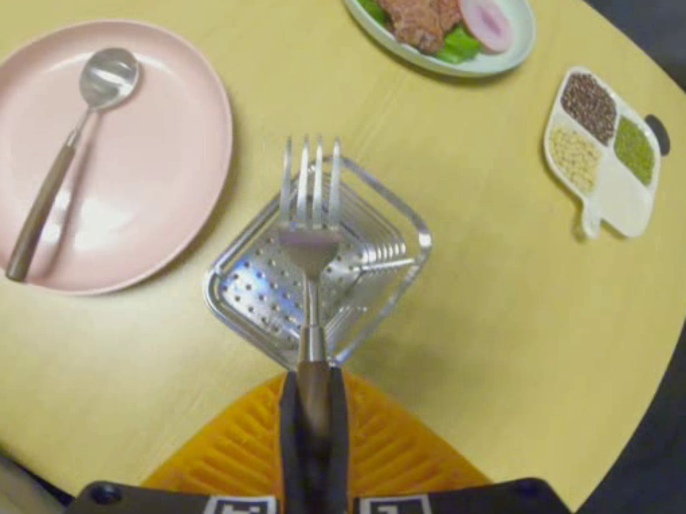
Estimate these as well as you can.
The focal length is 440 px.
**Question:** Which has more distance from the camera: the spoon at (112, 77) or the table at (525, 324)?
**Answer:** The table.

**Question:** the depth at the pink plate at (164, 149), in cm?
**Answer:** 27 centimetres.

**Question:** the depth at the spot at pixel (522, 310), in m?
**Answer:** 0.33 metres.

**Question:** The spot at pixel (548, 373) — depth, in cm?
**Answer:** 34 centimetres.

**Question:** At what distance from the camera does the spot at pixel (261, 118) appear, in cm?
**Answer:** 30 centimetres.

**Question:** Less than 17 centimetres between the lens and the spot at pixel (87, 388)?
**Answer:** No.

